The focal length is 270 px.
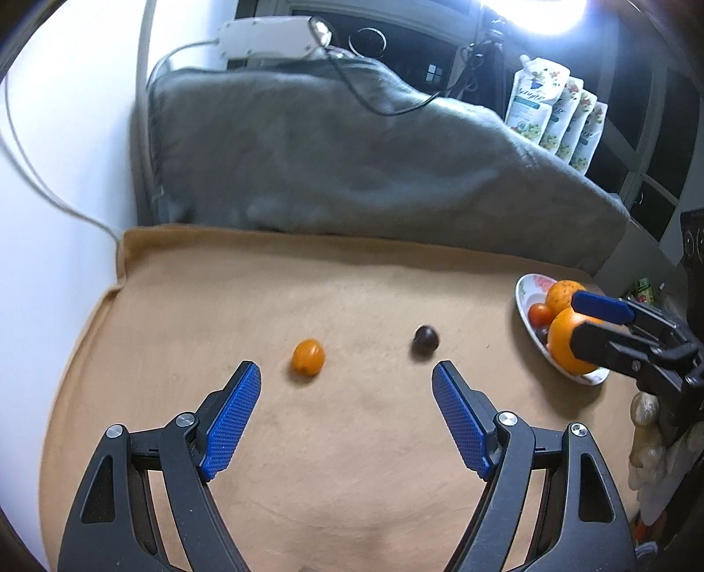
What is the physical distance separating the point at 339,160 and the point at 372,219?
73 mm

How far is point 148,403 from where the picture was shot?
0.482ft

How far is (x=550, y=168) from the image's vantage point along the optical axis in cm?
26.3

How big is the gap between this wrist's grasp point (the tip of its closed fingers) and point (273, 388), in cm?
8.4

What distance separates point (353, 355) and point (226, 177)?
225mm

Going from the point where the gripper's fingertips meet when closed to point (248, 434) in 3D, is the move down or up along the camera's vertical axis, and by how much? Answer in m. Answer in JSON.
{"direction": "down", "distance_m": 0.061}

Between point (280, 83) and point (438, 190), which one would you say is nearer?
point (280, 83)

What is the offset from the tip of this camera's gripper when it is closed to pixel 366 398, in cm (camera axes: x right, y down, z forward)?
(1.5, 4.6, 6.3)

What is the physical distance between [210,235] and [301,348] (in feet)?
0.56

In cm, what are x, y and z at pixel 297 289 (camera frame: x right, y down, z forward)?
(-4.8, -0.3, 25.8)

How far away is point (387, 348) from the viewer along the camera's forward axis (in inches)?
9.08

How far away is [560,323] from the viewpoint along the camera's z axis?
202 millimetres

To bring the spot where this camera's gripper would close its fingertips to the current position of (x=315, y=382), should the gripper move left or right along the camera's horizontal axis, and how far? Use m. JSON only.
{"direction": "left", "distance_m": 0.024}

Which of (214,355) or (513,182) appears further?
(513,182)

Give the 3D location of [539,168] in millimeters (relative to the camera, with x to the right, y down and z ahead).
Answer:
(253, -162, 261)

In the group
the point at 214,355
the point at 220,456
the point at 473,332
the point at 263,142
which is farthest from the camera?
the point at 473,332

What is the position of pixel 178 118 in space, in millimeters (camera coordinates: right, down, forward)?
(-174, -180, 197)

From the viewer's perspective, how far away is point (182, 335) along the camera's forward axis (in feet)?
0.64

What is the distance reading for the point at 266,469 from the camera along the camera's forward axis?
140 millimetres

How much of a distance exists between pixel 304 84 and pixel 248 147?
86mm

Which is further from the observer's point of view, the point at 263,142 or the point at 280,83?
the point at 263,142

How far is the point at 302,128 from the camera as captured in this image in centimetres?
22.5

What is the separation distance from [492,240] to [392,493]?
1.075 feet

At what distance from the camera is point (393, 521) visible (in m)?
0.12

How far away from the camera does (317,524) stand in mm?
119

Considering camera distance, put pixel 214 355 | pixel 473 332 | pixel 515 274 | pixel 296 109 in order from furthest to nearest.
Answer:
1. pixel 515 274
2. pixel 473 332
3. pixel 296 109
4. pixel 214 355

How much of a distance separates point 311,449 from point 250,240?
22.1 centimetres
